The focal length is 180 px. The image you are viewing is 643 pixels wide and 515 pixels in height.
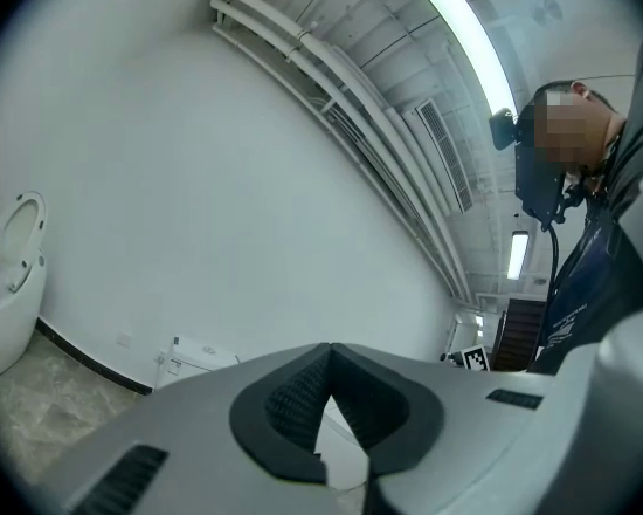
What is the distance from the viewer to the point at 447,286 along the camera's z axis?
357.8cm

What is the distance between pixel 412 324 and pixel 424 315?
0.521 metres

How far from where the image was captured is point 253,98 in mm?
1141

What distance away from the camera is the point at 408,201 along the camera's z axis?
2059 mm

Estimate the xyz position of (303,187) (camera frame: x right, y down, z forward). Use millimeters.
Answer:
(-160, -601, 1456)

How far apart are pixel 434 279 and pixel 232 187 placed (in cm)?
357.6

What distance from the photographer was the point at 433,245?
262.0cm

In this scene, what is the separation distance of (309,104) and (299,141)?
0.405m

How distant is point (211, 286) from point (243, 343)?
1.606 feet

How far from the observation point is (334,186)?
5.432 ft

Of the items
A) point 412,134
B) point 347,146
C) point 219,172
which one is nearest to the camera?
point 219,172

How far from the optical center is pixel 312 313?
5.020 ft

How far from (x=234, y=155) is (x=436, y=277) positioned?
12.416ft

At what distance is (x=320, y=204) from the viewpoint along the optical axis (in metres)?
1.560

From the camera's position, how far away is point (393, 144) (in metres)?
1.394

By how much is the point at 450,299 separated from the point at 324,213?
14.021 ft

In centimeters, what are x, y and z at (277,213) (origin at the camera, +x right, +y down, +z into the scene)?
(-34.3, -34.0, 133.0)

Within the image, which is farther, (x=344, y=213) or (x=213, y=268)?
(x=344, y=213)

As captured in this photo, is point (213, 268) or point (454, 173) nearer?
point (213, 268)

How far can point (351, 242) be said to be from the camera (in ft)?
5.852

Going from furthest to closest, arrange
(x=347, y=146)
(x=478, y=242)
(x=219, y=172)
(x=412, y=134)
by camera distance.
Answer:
(x=478, y=242) > (x=347, y=146) > (x=412, y=134) > (x=219, y=172)

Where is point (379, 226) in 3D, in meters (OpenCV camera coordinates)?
(0.703, -0.378, 2.052)
